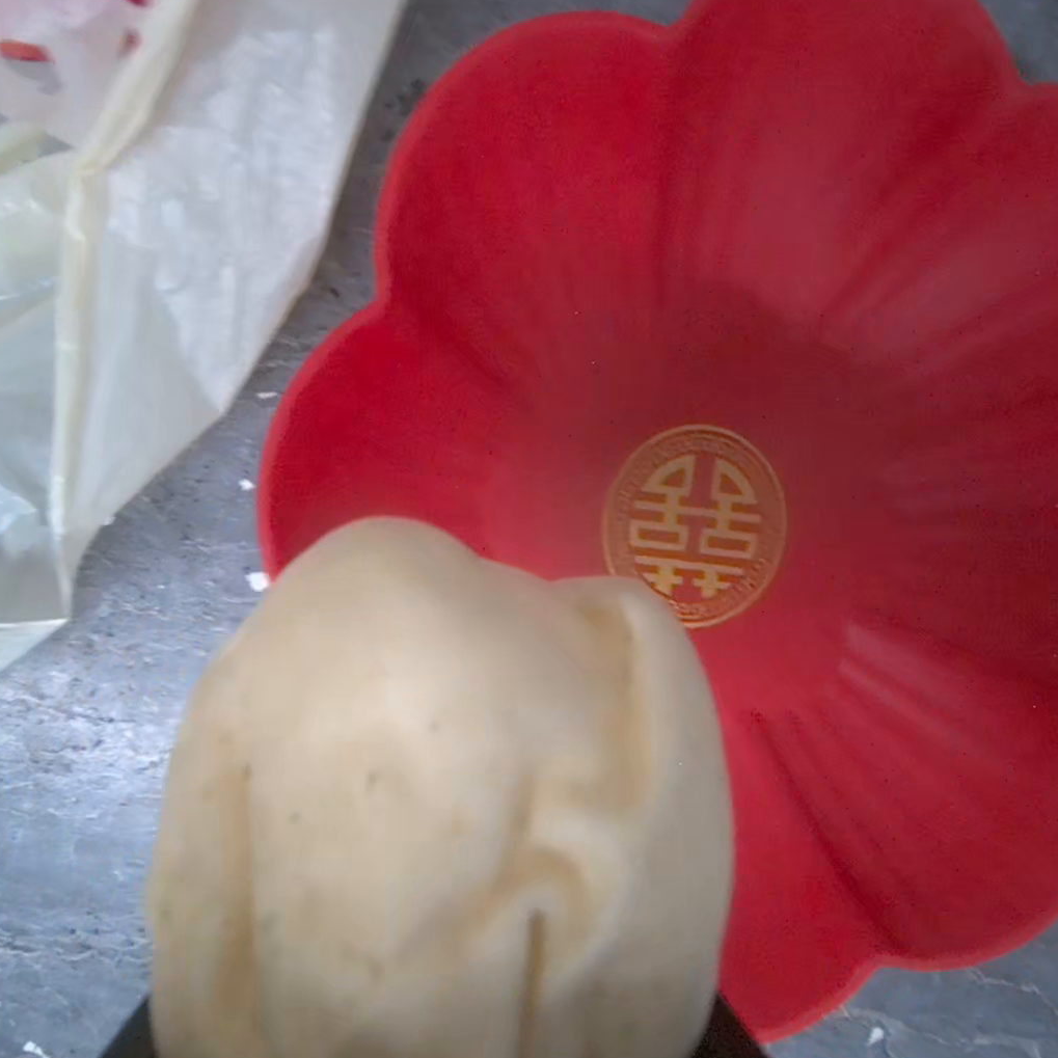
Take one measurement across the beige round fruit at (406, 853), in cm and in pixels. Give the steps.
True span: about 5.9 cm
Edges: (155, 853), (733, 853)
Span in pixels = 733 - 155 = 578 px
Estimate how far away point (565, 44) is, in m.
0.155
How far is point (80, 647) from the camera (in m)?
0.213
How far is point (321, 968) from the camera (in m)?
0.062
